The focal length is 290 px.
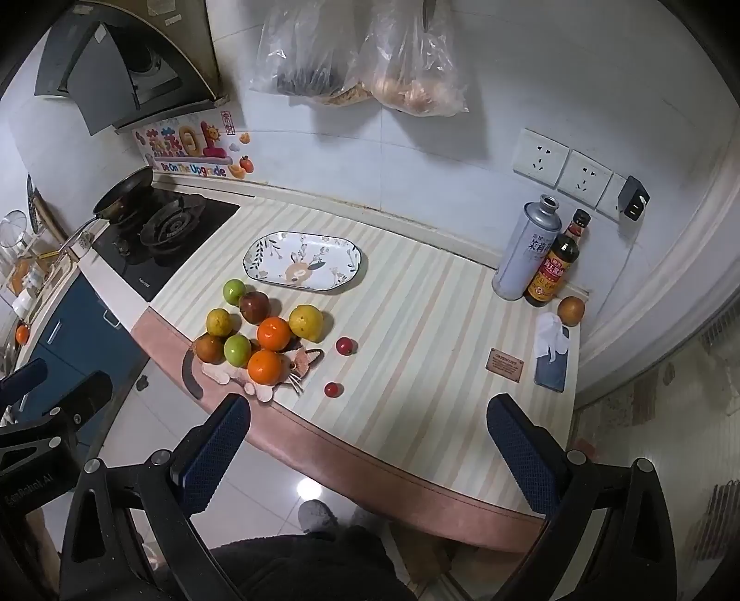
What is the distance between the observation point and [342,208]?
26.70 inches

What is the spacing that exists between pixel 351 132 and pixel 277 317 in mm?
397

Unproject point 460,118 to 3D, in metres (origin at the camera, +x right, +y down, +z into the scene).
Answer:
(0.156, -0.332, 0.382)

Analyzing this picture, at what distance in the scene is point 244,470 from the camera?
1.01m

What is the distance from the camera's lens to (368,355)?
49.7 centimetres

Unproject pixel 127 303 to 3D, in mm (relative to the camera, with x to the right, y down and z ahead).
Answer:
(-656, -31, 574)

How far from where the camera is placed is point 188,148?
72.2cm

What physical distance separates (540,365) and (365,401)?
0.34m

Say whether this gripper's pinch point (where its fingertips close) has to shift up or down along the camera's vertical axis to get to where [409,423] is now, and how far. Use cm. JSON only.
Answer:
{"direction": "down", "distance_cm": 13.6}

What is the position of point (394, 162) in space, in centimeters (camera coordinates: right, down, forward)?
(5.3, -30.8, 52.1)

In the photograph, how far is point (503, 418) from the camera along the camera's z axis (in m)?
0.10

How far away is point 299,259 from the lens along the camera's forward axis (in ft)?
2.02

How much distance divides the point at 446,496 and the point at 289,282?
1.627 ft

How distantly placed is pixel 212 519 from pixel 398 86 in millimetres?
1521

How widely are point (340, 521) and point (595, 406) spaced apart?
982 mm

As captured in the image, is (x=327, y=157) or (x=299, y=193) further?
(x=299, y=193)

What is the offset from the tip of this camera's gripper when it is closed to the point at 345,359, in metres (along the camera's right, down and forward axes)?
(-0.041, 0.041, 0.365)

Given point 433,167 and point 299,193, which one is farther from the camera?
point 299,193

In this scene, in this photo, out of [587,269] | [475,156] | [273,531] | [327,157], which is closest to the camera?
[475,156]

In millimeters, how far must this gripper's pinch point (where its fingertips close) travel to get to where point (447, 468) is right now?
350

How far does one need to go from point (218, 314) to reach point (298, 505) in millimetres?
896

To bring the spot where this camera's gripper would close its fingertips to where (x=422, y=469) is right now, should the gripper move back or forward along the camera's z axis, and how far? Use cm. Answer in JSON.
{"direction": "forward", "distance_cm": 25.9}

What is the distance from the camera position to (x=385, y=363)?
488 mm

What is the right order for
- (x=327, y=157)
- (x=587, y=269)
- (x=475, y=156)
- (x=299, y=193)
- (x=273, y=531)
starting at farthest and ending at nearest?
(x=273, y=531) > (x=299, y=193) > (x=327, y=157) > (x=587, y=269) > (x=475, y=156)

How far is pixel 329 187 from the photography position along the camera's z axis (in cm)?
65.0

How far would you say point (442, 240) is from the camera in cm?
61.5

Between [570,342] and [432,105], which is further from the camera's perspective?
[570,342]
